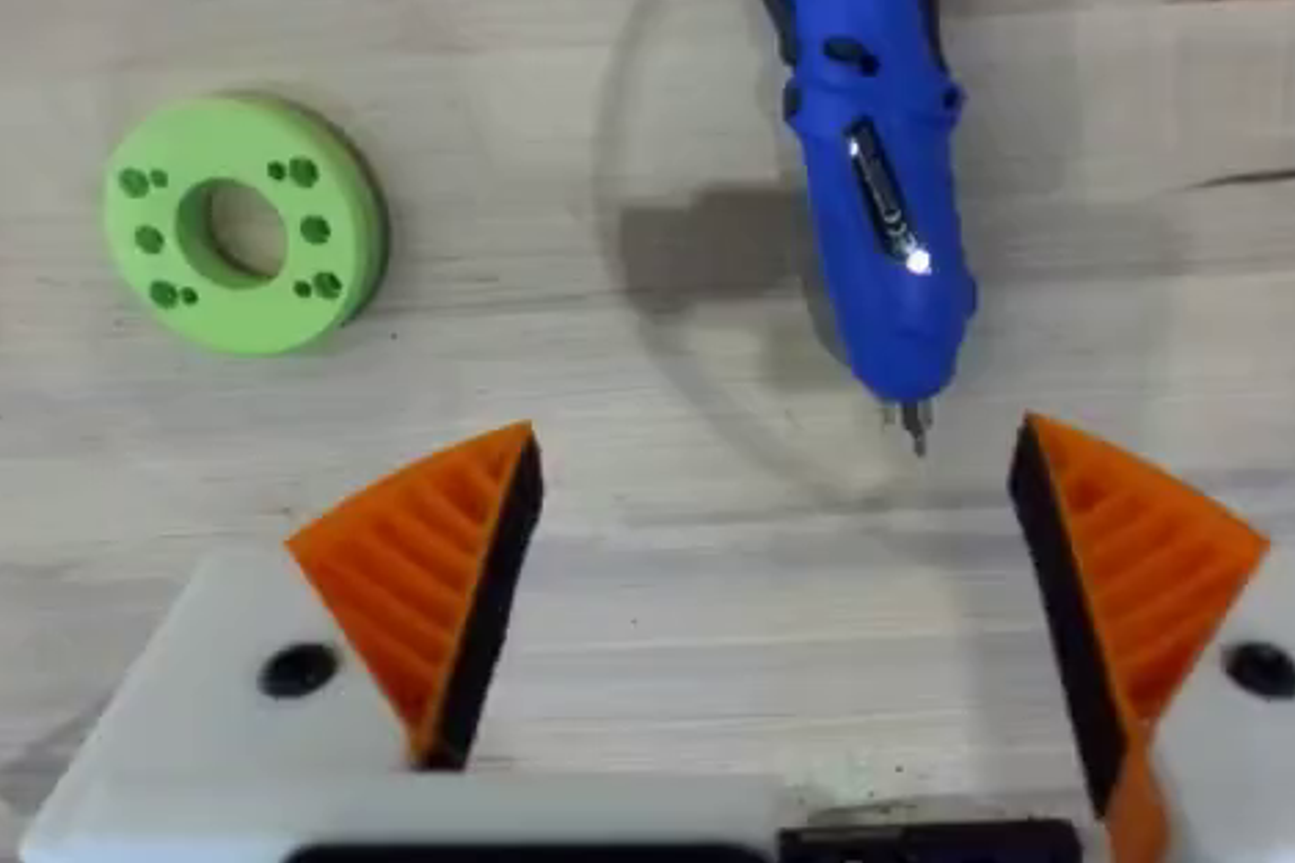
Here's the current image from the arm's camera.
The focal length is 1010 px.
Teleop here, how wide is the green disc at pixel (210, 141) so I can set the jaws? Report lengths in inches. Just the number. 3.6
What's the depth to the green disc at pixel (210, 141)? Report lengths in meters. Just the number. 0.331
